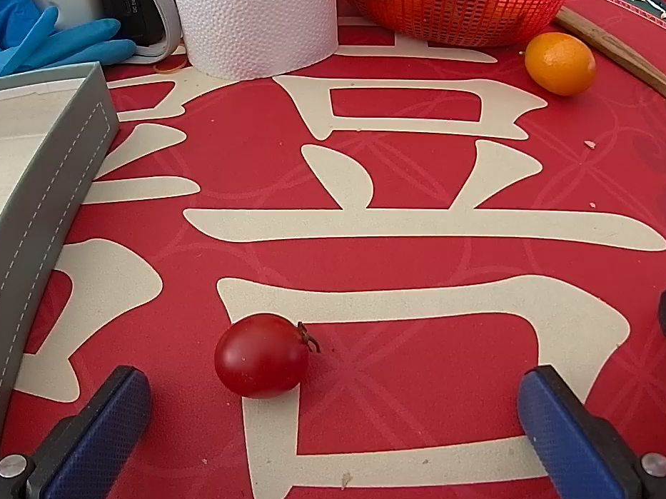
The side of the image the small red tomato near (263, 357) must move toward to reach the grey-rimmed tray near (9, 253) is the left.
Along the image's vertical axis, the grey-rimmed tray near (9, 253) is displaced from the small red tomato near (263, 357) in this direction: up.
